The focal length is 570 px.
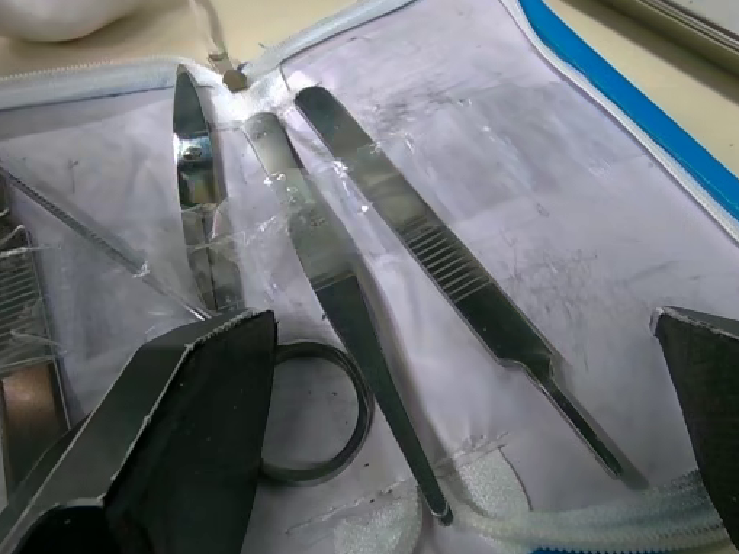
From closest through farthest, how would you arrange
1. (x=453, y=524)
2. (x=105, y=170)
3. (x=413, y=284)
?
1. (x=453, y=524)
2. (x=413, y=284)
3. (x=105, y=170)

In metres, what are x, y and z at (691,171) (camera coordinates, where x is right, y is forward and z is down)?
(0.072, 0.122, -0.024)

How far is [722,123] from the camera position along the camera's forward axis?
135mm

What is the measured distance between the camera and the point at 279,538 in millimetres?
85

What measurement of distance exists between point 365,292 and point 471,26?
101mm

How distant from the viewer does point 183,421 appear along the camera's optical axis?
0.065 metres

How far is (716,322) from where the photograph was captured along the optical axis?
89 mm

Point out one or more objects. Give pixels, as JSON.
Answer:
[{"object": "scissors ring", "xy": [309, 418]}]

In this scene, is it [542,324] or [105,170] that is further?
[105,170]

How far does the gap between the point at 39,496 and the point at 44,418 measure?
49mm

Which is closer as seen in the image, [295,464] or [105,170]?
[295,464]

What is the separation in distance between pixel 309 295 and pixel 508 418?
0.148ft

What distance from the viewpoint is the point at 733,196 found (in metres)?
0.116

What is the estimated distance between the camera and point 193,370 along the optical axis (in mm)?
68

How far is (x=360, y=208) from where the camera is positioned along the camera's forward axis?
12.7cm

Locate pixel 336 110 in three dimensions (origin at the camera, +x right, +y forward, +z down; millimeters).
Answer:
(-9, 148, -43)

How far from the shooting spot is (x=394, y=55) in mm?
164

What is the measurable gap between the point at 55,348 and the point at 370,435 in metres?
0.062
